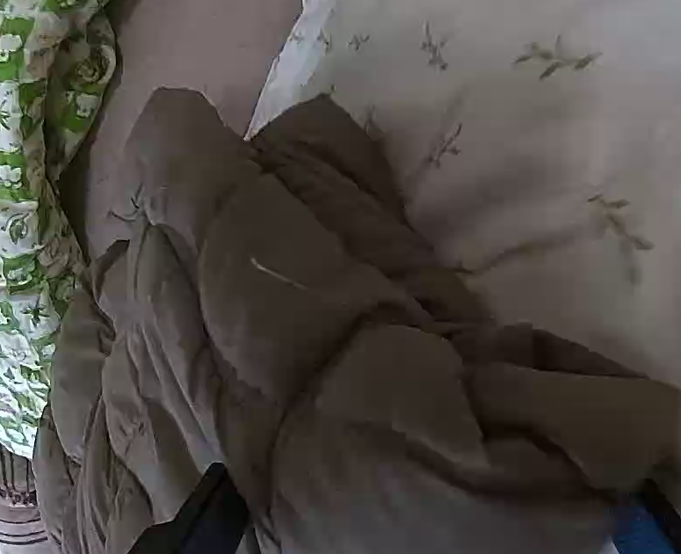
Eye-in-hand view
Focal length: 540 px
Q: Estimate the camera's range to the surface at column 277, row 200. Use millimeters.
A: The surface at column 277, row 200 sits about 147mm away.
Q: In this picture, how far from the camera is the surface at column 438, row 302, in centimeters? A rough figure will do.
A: I'd estimate 14cm.
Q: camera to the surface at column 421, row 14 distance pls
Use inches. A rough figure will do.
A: It's 8in away.
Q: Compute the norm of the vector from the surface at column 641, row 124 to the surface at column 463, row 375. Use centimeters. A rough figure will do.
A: Best guess: 7cm.
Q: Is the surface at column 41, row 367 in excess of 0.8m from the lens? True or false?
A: false
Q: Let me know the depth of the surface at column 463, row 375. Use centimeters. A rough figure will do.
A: 10cm.
